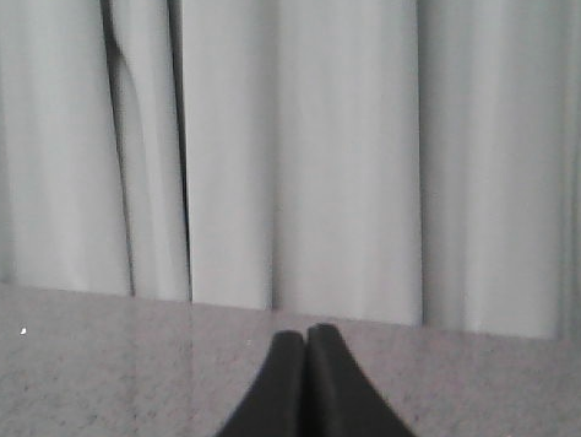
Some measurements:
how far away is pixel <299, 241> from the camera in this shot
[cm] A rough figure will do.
69 centimeters
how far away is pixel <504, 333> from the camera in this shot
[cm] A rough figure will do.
62 centimeters
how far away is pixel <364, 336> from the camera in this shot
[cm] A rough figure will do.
61 centimeters
